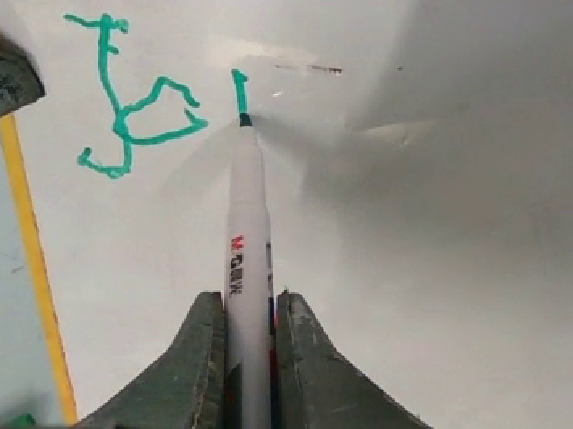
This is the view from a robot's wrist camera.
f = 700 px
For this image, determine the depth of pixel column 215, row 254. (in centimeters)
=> around 20.9 cm
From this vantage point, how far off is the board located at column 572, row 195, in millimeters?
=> around 175 mm
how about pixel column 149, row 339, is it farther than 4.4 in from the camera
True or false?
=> true
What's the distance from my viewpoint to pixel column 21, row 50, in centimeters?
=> around 18.5 cm
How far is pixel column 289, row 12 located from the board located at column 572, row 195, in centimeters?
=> around 8.3 cm
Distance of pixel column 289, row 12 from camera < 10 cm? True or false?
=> false
